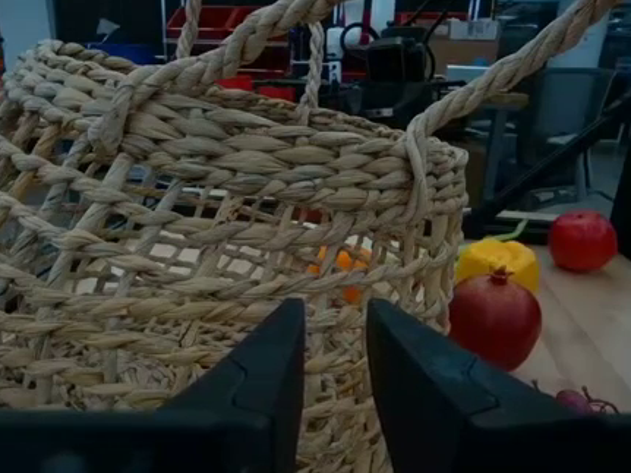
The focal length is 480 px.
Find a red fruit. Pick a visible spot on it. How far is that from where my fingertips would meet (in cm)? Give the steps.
Where the fingertips would meet: pixel (343, 324), depth ≈ 11.0 cm
Red fruit: pixel (583, 237), depth ≈ 62.0 cm
Ahead = object depth - fingertip depth = 62.0 - 11.0 = 51.0 cm
Right of the fingertips ≈ 36.4 cm
Down from the fingertips ≈ -2.4 cm
Straight-line distance = √(ahead² + right² + down²) = √(51.0² + 36.4² + (-2.4)²) = 62.7 cm
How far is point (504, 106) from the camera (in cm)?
213.4
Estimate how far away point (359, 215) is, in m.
0.209
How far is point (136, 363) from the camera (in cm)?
18.2
